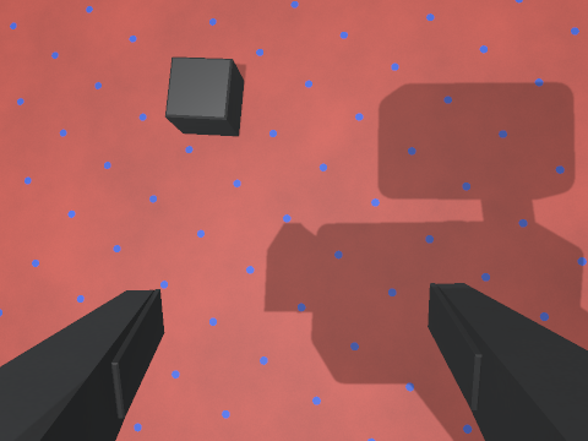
depth at the surface at [462, 63] - 31.5cm
the block at pixel [205, 96] observed depth - 29.3cm
the surface at [229, 118] range from camera - 29.8cm
